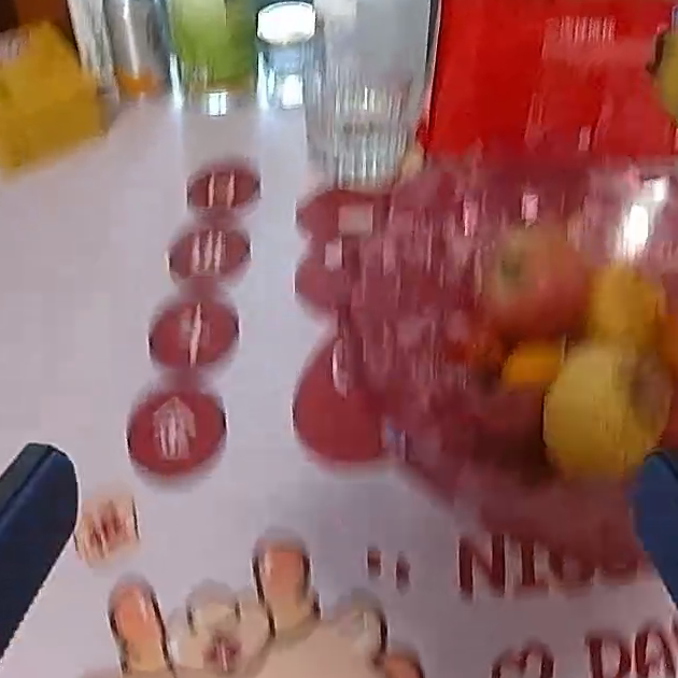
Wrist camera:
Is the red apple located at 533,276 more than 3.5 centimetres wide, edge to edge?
yes
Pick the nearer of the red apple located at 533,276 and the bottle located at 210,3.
red apple
